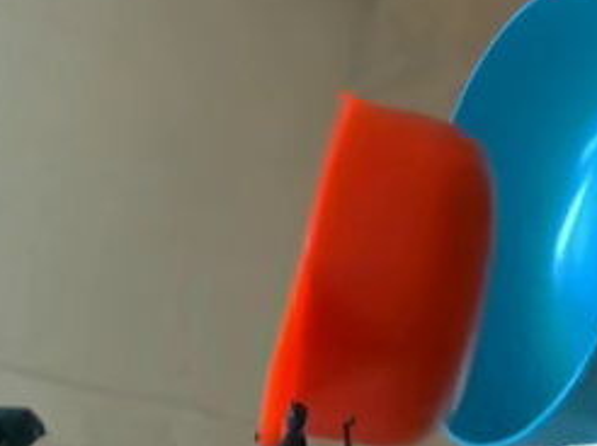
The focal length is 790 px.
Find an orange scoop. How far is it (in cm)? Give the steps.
Location: (394, 265)
Edges: (354, 418), (433, 121)
Size in the image = √((433 - 354)² + (418 - 121)²) = 307 px
Real size ≈ 5.2 cm
Distance = focal length × real size / size in the image = 790 × 5.2 / 307 = 13.4 cm
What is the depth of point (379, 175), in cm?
12.8
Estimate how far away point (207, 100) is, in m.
1.010
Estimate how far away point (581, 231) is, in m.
0.337
